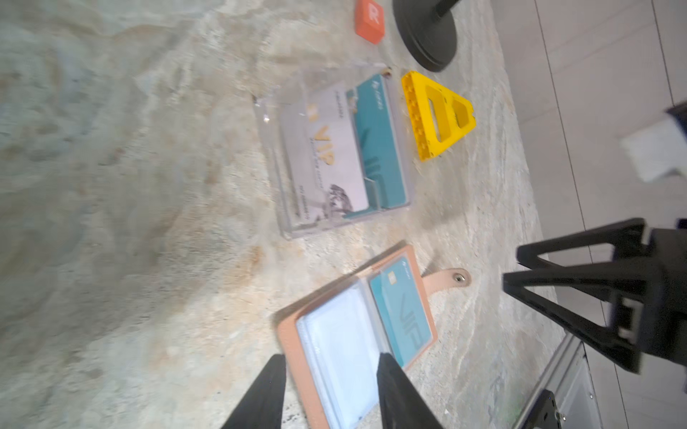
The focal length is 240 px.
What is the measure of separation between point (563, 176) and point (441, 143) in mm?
409

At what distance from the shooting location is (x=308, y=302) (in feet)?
0.630

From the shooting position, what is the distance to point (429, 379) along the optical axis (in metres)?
0.260

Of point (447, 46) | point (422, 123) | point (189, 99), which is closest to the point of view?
point (189, 99)

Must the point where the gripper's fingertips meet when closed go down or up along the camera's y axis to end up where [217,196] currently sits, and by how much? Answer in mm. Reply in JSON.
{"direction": "up", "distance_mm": 70}

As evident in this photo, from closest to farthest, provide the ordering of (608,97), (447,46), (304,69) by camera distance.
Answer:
1. (304,69)
2. (447,46)
3. (608,97)

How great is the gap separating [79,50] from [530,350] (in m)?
0.614

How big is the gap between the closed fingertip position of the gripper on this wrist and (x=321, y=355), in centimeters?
11.0

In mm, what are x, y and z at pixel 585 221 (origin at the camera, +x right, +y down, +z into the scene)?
(523, -11, 492)

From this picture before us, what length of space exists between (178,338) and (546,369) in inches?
22.59

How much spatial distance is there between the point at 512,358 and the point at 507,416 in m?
0.073

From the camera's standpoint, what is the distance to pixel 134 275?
137 millimetres

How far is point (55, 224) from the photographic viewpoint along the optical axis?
0.401 ft

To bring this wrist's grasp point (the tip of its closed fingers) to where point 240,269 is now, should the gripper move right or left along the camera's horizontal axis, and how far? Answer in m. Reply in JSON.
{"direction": "left", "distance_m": 0.063}

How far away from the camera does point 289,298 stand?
18.4 centimetres

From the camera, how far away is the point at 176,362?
143 millimetres

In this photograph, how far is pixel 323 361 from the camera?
0.194m

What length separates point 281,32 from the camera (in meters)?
0.207

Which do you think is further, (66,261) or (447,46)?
(447,46)

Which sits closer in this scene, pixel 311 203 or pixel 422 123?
pixel 311 203

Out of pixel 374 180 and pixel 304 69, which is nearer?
pixel 374 180

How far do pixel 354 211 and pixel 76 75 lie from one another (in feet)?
0.581

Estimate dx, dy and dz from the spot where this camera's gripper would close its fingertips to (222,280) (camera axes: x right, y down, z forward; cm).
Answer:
(-7.3, -1.7, 6.7)

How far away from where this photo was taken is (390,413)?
0.242 feet

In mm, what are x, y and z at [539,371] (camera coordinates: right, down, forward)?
(359, 233, 410)

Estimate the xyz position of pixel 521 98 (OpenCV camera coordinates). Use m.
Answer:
(0.423, -0.267, 0.532)

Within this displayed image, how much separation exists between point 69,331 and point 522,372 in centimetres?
53.2
